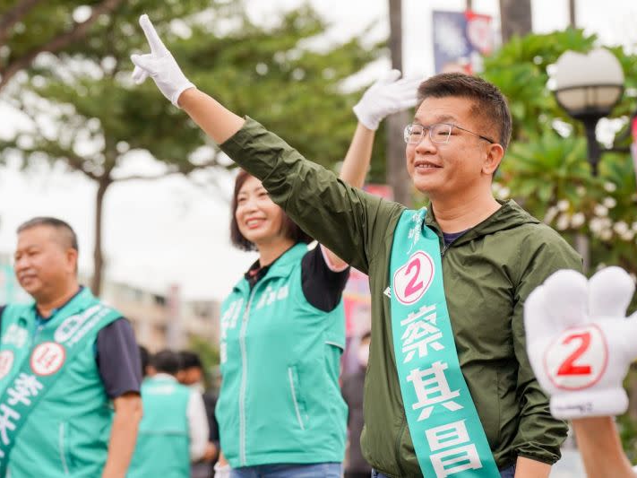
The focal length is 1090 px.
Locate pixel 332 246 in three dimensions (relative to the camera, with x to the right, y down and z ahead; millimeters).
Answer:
(42, 21, 3153)

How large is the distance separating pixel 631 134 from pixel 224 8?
36.3 ft

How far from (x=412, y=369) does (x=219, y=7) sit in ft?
54.4

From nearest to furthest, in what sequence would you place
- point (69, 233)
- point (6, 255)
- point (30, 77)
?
point (69, 233) < point (30, 77) < point (6, 255)

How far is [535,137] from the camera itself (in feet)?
29.8

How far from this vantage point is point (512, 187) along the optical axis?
874 cm

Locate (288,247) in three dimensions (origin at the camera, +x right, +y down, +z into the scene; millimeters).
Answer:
(-117, 32, 4281)

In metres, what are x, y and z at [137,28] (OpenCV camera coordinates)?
(-2.97, -3.45, 17.79)

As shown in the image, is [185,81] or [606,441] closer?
[606,441]

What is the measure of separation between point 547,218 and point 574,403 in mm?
7763

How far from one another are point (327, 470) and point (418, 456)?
1.23 metres

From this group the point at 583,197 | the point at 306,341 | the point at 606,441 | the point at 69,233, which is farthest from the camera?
the point at 583,197

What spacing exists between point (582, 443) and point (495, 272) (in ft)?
2.86

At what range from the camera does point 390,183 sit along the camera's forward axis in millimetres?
15043

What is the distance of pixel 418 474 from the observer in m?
2.78

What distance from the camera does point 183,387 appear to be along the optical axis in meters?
7.33

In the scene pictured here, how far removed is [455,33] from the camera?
12.9 metres

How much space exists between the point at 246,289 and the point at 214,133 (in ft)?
4.43

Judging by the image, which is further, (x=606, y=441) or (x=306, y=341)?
(x=306, y=341)

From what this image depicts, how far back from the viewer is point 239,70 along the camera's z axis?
18.7 m

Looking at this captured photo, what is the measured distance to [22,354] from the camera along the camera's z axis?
4445 mm

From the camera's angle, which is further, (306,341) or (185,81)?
(306,341)

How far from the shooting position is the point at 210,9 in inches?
729
